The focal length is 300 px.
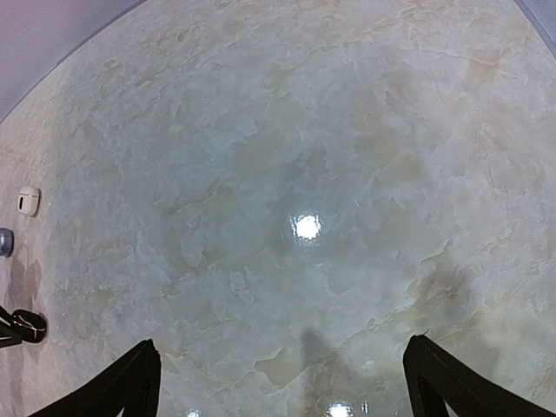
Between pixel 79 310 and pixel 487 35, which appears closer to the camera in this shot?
pixel 487 35

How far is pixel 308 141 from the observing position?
23.5cm

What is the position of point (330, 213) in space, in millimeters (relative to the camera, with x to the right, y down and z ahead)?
(38, 4, 220)

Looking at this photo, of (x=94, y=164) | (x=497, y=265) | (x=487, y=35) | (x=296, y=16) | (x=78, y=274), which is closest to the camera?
(x=497, y=265)

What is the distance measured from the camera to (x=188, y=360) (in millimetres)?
232

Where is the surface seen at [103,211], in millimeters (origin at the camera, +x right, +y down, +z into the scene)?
(-196, 5, 291)

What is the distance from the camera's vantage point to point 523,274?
16.7cm

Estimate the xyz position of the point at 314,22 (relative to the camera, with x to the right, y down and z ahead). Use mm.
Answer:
(36, -186, 256)

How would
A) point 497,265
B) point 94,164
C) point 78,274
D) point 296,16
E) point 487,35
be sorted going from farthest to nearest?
point 94,164, point 78,274, point 296,16, point 487,35, point 497,265

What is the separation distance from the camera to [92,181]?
307 mm

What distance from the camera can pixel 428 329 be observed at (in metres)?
0.18

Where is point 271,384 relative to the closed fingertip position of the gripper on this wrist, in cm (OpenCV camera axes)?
(-0.7, 8.8, 11.5)

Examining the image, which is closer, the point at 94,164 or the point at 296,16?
the point at 296,16

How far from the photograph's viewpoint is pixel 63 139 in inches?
13.70

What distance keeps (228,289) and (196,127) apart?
0.15m

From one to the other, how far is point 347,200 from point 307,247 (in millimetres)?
46

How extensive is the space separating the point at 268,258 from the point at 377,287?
0.09m

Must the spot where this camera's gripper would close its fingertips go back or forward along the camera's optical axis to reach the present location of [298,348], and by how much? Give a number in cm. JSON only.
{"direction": "forward", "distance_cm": 11.4}

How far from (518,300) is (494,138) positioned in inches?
5.02

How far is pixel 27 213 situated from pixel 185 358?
329 millimetres

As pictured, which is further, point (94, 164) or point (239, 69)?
point (94, 164)

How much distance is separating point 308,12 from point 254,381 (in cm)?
35.0

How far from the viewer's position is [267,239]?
23.0 cm

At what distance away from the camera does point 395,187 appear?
209 mm

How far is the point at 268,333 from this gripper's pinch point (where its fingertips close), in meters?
0.13

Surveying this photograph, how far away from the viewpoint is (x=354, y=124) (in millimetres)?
226

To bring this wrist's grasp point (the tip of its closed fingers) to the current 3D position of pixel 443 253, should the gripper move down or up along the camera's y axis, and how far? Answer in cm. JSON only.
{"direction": "up", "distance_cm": 2.0}
